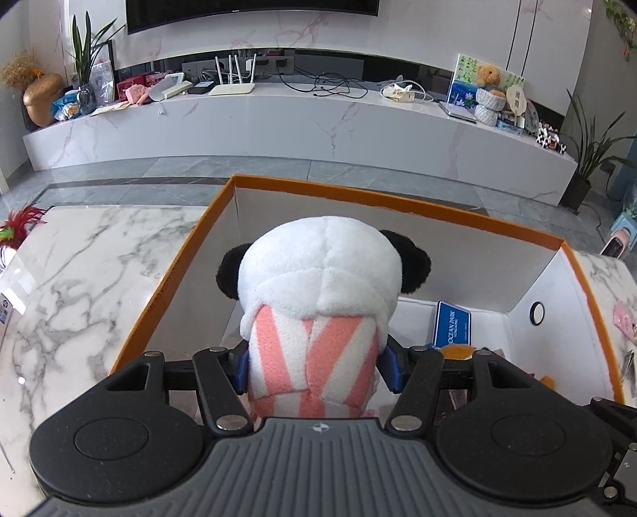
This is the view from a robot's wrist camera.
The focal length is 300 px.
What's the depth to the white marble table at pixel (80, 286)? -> It's 261 mm away.
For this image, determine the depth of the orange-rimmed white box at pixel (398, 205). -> Close to 204 mm.
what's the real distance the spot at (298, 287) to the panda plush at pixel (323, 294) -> About 9 mm apart.
